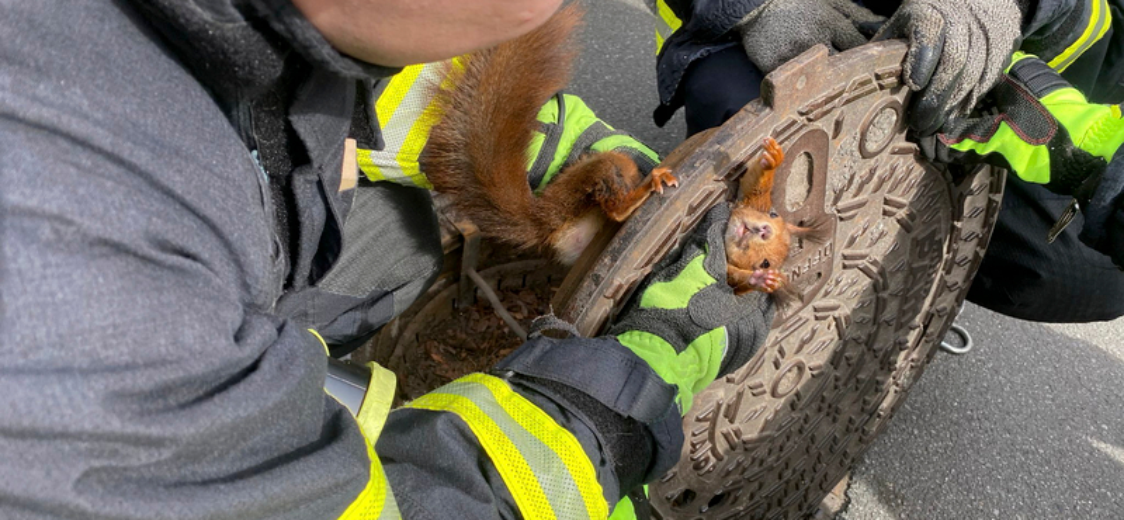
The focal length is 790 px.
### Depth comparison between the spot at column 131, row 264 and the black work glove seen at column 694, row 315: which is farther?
the black work glove seen at column 694, row 315

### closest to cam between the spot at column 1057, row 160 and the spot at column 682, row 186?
the spot at column 682, row 186

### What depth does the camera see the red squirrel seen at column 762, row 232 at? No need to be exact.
~706 millimeters

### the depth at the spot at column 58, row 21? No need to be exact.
~375 millimeters

